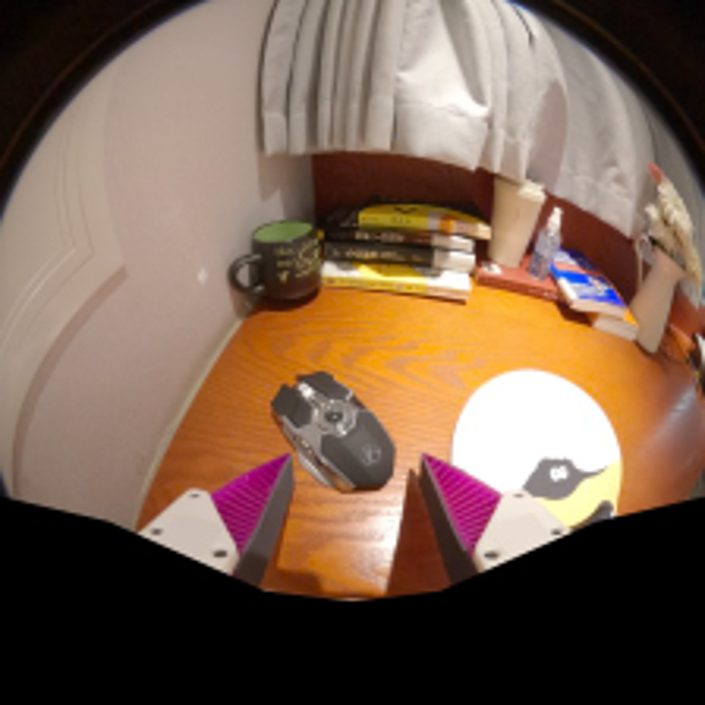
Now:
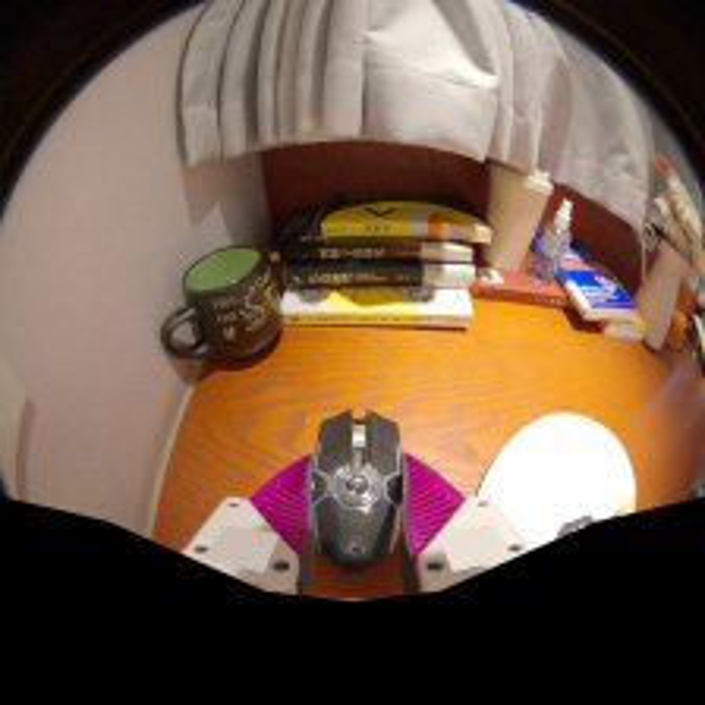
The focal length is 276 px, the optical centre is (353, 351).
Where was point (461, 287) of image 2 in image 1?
[463, 272]
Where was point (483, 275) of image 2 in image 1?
[484, 266]
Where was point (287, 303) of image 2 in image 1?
[326, 269]
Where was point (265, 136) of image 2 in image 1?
[322, 143]
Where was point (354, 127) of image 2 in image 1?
[386, 144]
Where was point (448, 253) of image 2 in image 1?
[453, 243]
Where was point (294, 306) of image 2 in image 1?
[331, 272]
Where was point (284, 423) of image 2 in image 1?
[315, 346]
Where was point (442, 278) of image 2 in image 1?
[448, 262]
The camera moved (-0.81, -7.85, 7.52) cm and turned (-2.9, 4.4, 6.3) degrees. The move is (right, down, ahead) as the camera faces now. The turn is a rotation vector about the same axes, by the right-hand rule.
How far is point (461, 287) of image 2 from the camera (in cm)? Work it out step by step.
Same point in image 1: (463, 272)
Lens distortion: too large to triangulate
Depth ≈ 30.0 cm
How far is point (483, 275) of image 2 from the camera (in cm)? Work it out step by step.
Same point in image 1: (484, 266)
Lens distortion: too large to triangulate
Depth ≈ 33.8 cm
